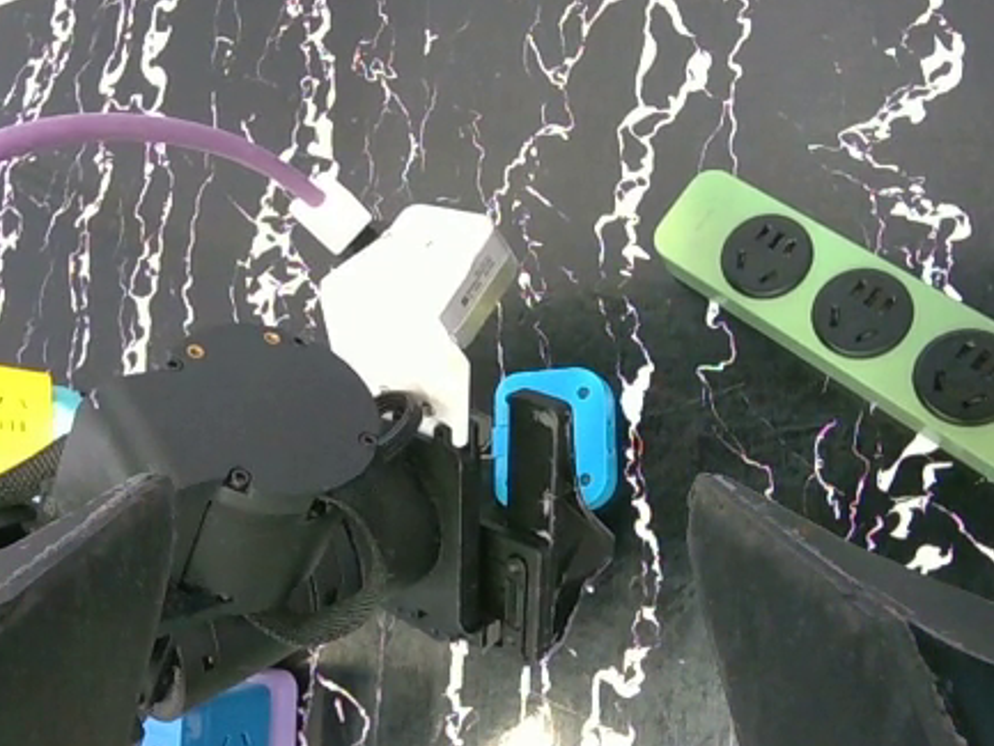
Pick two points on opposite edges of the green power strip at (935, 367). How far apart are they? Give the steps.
Actual size ≈ 4.9 cm
Opposite edges: (900, 422), (972, 310)
Size in the image = √((972 − 900)² + (422 − 310)²) = 133 px
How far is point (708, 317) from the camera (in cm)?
41.0
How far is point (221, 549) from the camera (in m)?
0.215
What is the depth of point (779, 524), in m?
0.117
